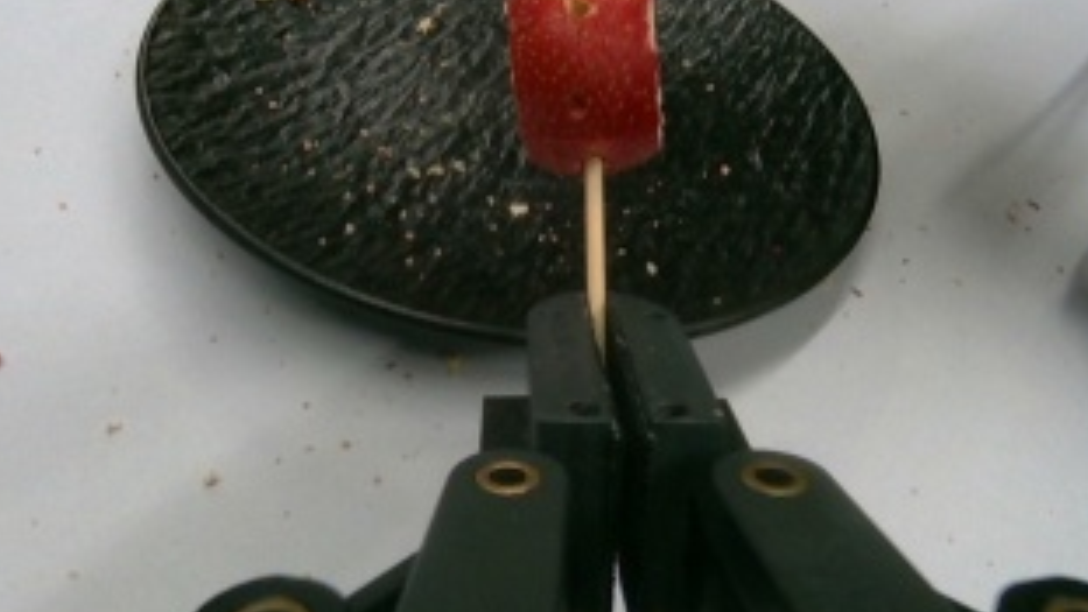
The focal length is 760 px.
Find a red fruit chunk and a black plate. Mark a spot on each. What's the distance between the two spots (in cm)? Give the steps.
Red fruit chunk: at (582, 29), depth ≈ 9.5 cm
Black plate: at (323, 96), depth ≈ 21.4 cm
Offset in the image plane ≈ 6.8 cm
Depth offset = 21.4 - 9.5 = 11.9 cm
Straight-line distance = √(offset in the image plane² + depth offset²) = √(6.8² + 11.9²) = 13.7 cm
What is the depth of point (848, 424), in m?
0.18
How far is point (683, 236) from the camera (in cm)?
19.6
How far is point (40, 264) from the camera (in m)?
0.18
